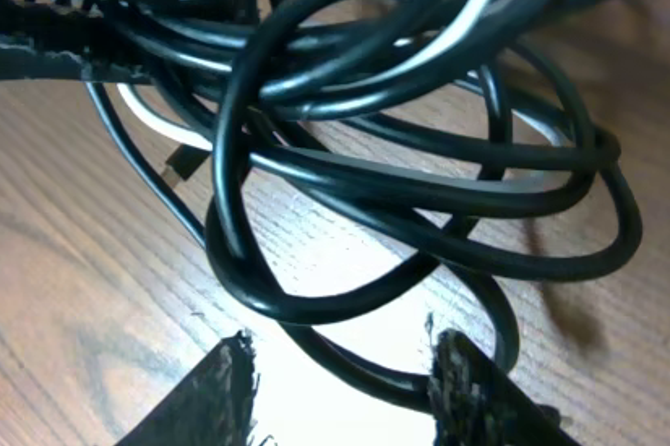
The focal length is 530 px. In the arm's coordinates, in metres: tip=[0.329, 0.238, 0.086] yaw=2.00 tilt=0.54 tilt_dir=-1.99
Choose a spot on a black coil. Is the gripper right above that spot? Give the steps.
Black coil: at (276, 70)
Spot straight below the gripper: (432, 283)
Error right in the picture ≈ -0.008 m
Error up in the picture ≈ 0.057 m
Picture right, in the arm's axes = (cos(yaw), sin(yaw)) = (cos(2.00), sin(2.00)) = (-0.416, 0.909)
Picture up, in the arm's axes = (-sin(yaw), cos(yaw)) = (-0.909, -0.416)
Move = error right × picture right + error up × picture up = -0.008 × (-0.416, 0.909) + 0.057 × (-0.909, -0.416) = (-0.048, -0.031) m
Goal = tip + move = (0.329, 0.238) + (-0.048, -0.031) = (0.281, 0.207) m
Length of the move = √((-0.048)² + (-0.031)²) = 0.057 m
Lined up (within 0.02 m)? 0.057 ≥ 0.02, so no
